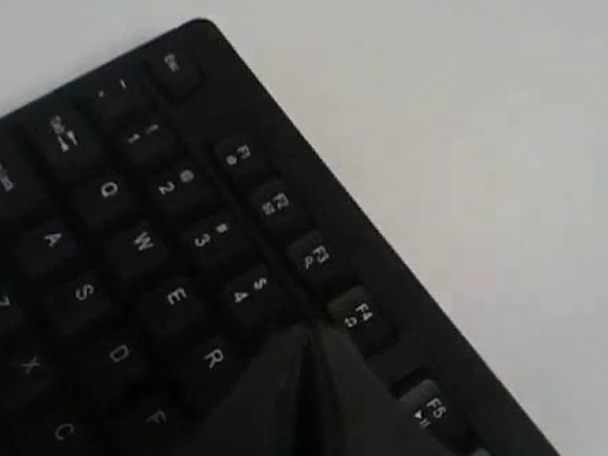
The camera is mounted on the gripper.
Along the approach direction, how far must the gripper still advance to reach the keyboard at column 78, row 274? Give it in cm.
6.2 cm
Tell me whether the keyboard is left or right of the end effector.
left
